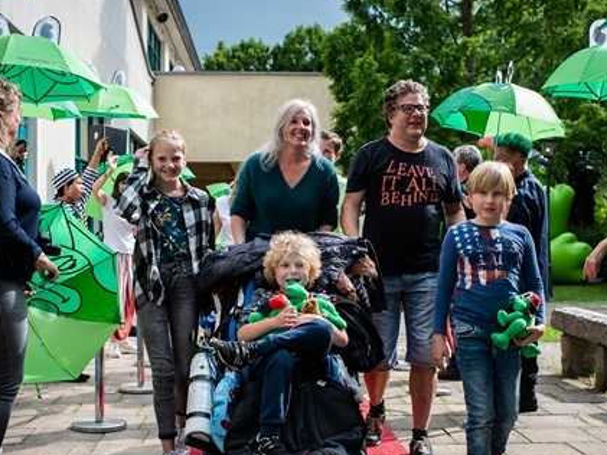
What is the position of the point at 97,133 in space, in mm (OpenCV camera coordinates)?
(-1955, -896, 8530)

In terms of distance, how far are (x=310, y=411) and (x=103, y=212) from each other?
17.5 ft

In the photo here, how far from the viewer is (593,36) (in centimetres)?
714

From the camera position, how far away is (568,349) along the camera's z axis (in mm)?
8544

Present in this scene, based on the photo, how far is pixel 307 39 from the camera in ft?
208

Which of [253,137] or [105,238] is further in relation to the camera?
[253,137]

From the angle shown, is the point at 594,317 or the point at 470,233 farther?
the point at 594,317

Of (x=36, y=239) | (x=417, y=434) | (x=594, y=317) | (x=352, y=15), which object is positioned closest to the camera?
(x=36, y=239)

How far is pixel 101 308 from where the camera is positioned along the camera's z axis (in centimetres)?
506

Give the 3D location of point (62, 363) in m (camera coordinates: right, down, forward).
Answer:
(-1.32, 0.75, 4.95)

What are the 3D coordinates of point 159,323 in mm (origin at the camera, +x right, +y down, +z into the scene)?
(-813, 540, 5077)

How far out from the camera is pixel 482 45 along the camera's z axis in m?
22.5

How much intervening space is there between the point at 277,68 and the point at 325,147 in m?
56.8

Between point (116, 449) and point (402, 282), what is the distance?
2070 mm

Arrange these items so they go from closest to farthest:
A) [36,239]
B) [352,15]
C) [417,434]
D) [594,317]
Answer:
[36,239] → [417,434] → [594,317] → [352,15]

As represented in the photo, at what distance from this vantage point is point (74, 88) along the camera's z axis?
7.14 meters

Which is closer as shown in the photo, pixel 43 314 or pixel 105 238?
pixel 43 314

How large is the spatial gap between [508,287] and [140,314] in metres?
2.06

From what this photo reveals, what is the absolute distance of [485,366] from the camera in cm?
442

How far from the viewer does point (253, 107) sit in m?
25.3

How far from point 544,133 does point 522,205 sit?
2.42 metres

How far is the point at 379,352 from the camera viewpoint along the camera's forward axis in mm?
4657

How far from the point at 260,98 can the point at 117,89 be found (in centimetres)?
1615
